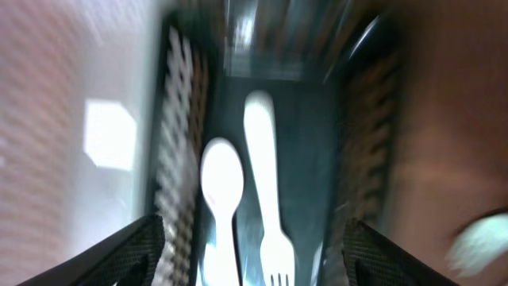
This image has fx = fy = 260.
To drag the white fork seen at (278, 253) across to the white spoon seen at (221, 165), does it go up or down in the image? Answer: up
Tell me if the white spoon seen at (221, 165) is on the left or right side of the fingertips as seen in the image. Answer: left
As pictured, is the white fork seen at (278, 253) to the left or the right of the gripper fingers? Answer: right
